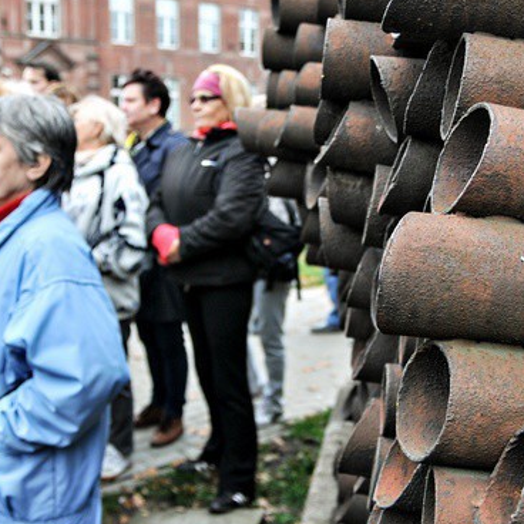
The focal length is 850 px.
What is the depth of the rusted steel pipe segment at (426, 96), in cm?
157.5
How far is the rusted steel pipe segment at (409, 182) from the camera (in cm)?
165.1
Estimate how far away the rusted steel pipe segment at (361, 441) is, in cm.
225.0
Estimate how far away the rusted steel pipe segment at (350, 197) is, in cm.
223.8
